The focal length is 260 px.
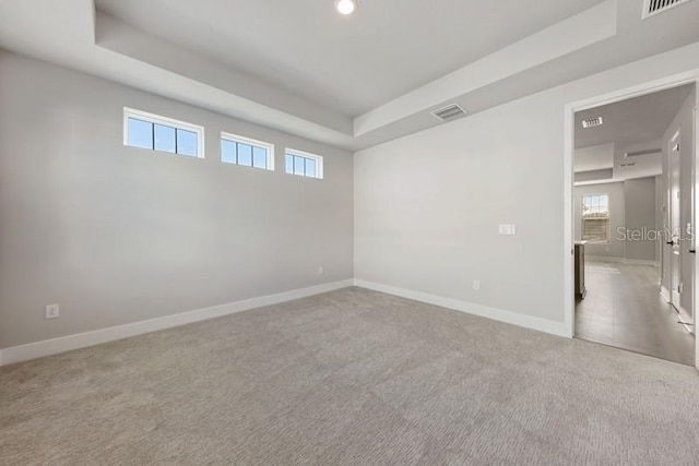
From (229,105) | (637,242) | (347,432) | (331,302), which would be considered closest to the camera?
(347,432)

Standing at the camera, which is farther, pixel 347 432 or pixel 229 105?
pixel 229 105

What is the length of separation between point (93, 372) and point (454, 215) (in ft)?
14.2

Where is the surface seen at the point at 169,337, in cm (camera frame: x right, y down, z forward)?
(-199, 116, 293)

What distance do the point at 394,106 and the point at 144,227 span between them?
363 cm

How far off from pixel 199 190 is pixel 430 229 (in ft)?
11.2

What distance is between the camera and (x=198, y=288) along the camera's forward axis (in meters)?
3.47

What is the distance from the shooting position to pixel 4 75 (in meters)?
2.39

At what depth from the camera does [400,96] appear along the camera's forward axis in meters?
3.78

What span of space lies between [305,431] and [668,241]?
566 cm

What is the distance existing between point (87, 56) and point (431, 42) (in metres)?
3.27

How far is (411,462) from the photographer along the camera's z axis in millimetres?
1373

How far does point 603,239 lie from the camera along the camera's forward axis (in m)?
8.81

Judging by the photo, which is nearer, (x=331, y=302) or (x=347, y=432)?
(x=347, y=432)

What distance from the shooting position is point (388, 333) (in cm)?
303

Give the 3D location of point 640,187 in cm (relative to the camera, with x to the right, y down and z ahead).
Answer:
(867, -137, 788)

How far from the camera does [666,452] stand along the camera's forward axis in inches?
56.0

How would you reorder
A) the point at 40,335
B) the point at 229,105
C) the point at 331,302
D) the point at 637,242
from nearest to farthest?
the point at 40,335
the point at 229,105
the point at 331,302
the point at 637,242

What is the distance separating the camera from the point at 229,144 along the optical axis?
3836 mm

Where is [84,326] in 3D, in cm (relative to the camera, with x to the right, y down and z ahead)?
(-275, 97, 274)

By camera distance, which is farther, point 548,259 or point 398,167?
point 398,167

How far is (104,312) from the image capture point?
284 centimetres

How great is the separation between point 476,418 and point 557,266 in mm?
2157
